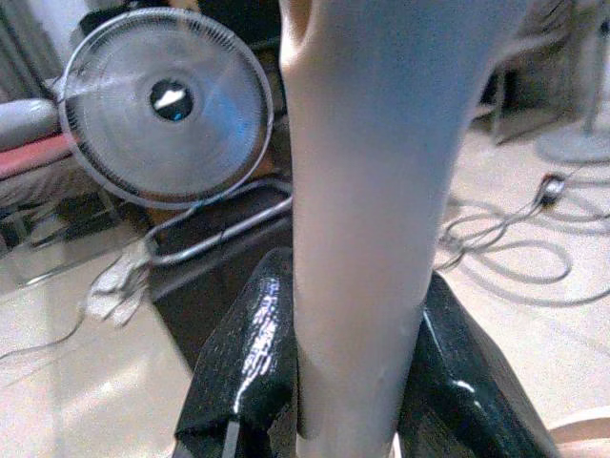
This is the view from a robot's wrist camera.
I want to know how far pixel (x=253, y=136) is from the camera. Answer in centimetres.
89.1 cm.

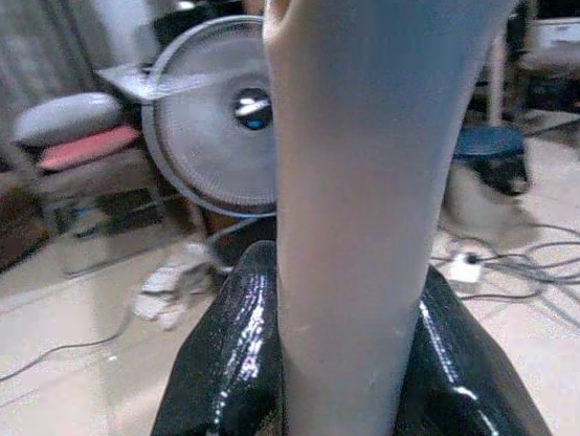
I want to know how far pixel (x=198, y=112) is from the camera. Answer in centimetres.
87.0 cm.

